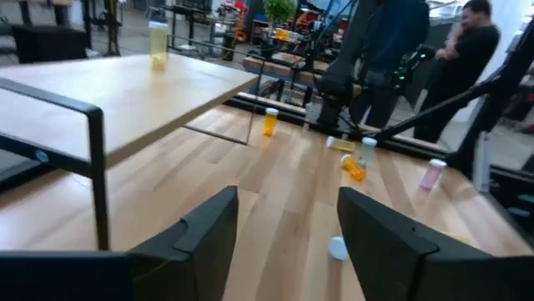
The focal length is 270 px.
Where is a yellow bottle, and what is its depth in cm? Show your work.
Position in the image: (271, 112)
Edges: (268, 134), (272, 108)
Size in pixels = √((272 - 268)² + (134 - 108)²) = 26 px
Real size ≈ 6.2 cm
Depth = focal length · real size / size in pixels = 270 · 6.2 / 26 = 64.4 cm
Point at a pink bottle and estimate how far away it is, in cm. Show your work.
Position in the image: (438, 165)
Edges: (427, 188), (439, 159)
Size in pixels = √((439 - 427)² + (188 - 159)²) = 31 px
Real size ≈ 6.5 cm
Depth = focal length · real size / size in pixels = 270 · 6.5 / 31 = 56.6 cm
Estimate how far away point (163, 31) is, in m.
0.383
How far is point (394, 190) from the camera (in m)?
0.521
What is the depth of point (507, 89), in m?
0.601
